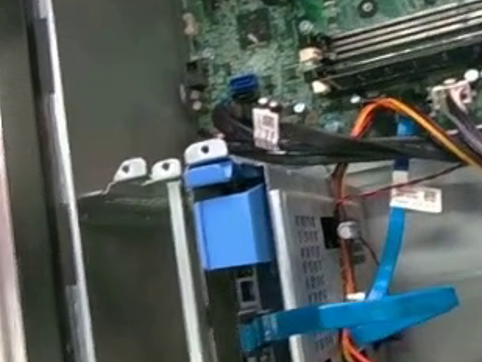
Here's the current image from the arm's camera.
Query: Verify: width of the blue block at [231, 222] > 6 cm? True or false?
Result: false
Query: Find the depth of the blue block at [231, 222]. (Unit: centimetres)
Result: Roughly 23.1 cm from the viewpoint.
